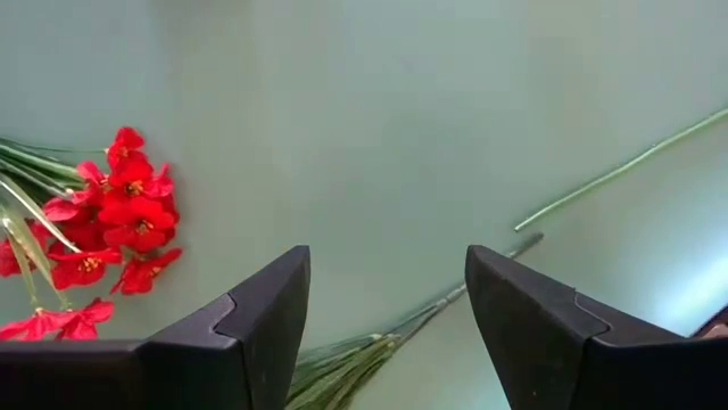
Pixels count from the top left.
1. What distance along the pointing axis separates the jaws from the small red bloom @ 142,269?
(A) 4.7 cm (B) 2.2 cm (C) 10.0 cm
(C) 10.0 cm
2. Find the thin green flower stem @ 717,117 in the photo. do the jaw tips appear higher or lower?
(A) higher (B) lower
(B) lower
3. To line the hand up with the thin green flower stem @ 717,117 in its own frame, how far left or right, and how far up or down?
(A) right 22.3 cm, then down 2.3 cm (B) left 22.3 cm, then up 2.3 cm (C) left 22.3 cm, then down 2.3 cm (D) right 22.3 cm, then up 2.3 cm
(D) right 22.3 cm, then up 2.3 cm
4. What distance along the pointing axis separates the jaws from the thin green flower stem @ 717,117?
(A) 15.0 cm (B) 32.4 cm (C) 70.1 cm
(A) 15.0 cm
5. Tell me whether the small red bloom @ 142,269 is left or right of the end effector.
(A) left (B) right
(A) left
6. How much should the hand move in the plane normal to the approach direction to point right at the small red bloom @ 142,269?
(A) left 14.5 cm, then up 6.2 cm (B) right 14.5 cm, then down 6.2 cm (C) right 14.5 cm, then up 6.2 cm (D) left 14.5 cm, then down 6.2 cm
(D) left 14.5 cm, then down 6.2 cm
